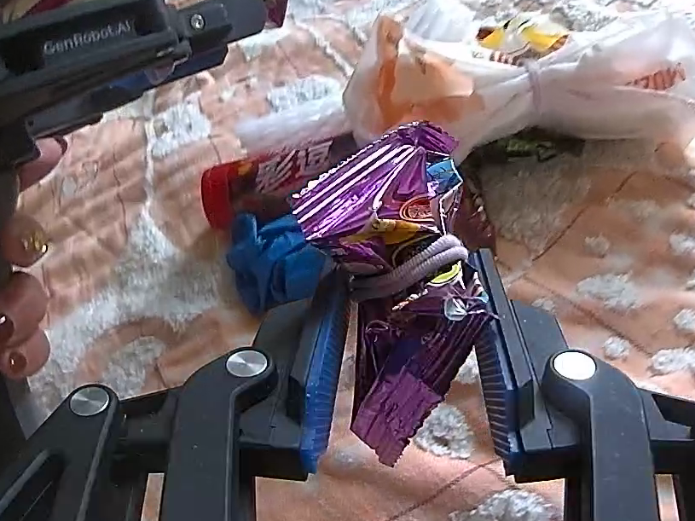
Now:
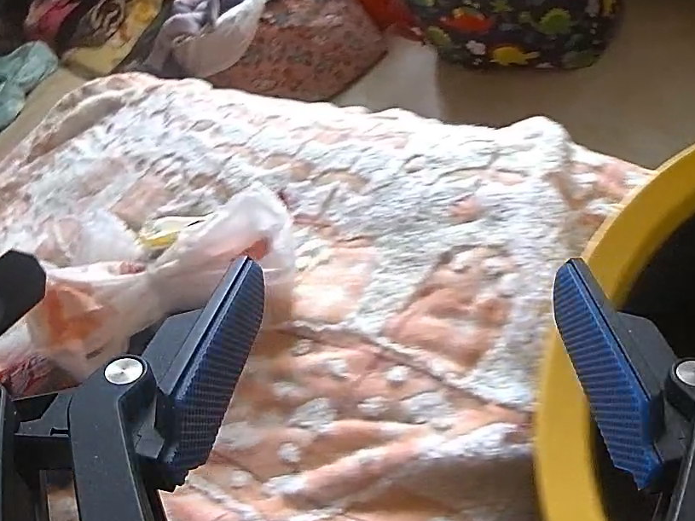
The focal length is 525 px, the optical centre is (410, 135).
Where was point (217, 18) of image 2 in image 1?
out of view
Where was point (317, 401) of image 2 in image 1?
out of view
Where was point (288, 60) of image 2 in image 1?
out of view
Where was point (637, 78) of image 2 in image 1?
out of view
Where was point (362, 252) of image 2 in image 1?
out of view
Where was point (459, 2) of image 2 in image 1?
out of view
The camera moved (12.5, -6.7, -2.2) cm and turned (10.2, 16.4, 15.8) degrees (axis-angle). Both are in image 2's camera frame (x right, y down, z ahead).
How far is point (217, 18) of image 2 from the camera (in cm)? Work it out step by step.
Match in image 1: out of view, so can't triangulate
Depth by eye ≈ 126.5 cm
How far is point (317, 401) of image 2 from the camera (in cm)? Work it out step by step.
Match in image 1: out of view, so can't triangulate
Depth by eye ≈ 21.4 cm
